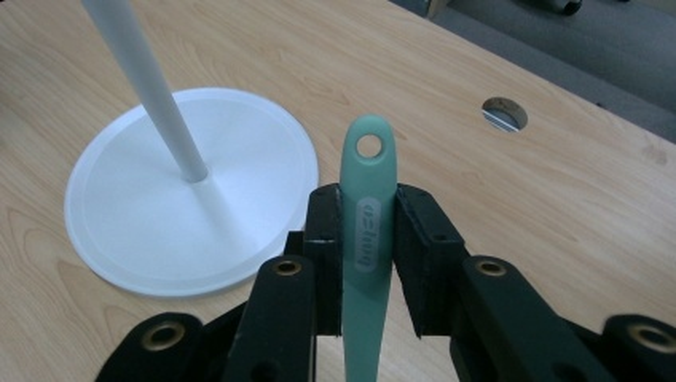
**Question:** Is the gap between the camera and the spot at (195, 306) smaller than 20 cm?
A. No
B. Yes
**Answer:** A.

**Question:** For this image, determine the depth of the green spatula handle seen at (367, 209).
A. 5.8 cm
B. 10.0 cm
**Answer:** B.

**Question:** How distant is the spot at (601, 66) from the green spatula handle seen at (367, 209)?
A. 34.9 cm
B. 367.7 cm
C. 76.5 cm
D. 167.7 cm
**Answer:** D.

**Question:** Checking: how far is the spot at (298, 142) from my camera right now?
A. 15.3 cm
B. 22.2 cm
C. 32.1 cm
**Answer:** C.

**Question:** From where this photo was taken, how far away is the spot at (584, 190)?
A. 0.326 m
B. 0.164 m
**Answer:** A.

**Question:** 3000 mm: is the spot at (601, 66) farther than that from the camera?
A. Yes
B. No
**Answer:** B.

